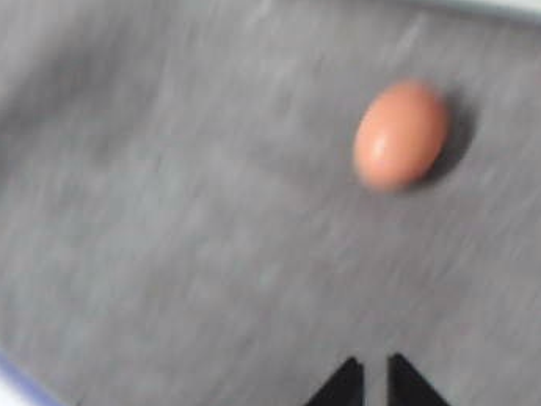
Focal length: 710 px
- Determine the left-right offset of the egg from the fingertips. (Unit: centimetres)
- 1.5 centimetres to the right
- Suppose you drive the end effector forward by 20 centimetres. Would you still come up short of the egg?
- yep
